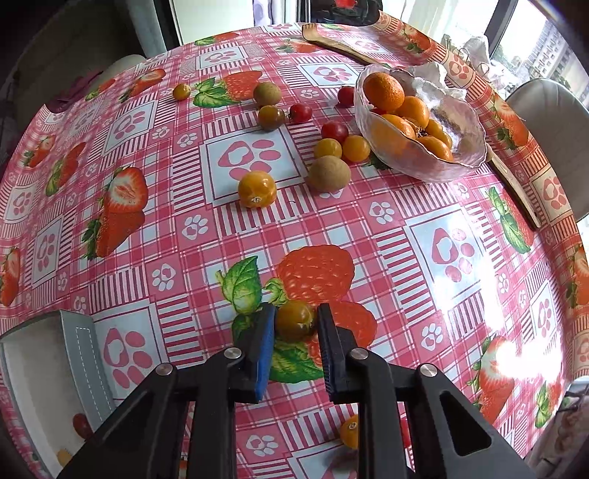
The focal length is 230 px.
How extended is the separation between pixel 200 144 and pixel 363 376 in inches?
7.80

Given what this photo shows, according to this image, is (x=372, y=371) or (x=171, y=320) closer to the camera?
(x=372, y=371)

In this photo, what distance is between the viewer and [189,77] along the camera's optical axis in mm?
211

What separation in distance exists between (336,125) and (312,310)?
135 millimetres

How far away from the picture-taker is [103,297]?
123mm

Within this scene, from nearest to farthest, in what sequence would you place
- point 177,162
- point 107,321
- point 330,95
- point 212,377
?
1. point 212,377
2. point 107,321
3. point 177,162
4. point 330,95

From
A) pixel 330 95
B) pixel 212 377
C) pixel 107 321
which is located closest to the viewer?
pixel 212 377

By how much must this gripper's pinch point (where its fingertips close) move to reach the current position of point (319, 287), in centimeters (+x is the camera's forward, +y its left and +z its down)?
(0.3, -1.4, -1.3)

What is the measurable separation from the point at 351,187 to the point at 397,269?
0.218 feet

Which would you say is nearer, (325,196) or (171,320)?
(171,320)

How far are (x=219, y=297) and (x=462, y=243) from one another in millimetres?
184

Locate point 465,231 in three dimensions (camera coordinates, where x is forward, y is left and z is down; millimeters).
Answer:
(151, -141, -16)

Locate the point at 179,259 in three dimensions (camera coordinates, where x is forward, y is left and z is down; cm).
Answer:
(13.5, 7.7, 0.5)

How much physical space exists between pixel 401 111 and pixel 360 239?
0.129 m

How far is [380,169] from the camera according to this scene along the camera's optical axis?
164mm

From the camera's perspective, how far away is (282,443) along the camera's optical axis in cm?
10.1

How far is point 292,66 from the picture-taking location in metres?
0.217

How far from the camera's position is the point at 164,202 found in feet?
0.487

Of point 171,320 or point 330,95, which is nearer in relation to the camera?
point 171,320

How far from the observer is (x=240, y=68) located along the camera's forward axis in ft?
0.707

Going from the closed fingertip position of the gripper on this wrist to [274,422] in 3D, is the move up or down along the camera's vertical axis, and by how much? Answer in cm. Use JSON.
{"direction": "down", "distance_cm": 6.6}

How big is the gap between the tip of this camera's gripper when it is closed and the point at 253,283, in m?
0.030

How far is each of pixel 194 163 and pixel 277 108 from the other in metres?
0.081

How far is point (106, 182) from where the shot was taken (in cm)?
15.5

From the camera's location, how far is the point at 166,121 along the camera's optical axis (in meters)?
0.179

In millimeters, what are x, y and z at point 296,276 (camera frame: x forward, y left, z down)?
(135, 0, 15)

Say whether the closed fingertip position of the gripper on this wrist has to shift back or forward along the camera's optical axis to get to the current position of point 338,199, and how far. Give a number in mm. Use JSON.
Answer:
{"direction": "forward", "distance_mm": 22}
